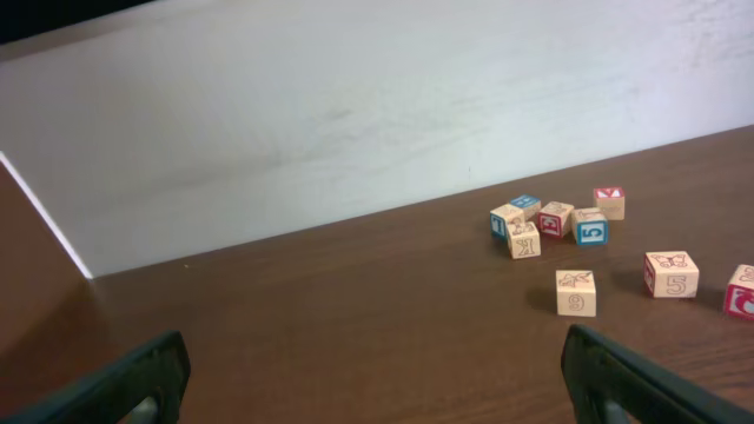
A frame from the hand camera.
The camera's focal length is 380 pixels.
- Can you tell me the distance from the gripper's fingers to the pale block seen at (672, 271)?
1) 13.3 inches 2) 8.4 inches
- 1)
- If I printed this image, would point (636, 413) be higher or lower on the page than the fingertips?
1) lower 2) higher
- 1)
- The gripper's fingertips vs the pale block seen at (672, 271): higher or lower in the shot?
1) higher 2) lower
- 2)
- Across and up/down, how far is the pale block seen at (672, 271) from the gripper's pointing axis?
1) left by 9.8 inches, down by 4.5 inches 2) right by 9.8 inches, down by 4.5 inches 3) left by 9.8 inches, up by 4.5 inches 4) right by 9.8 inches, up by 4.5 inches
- 2)
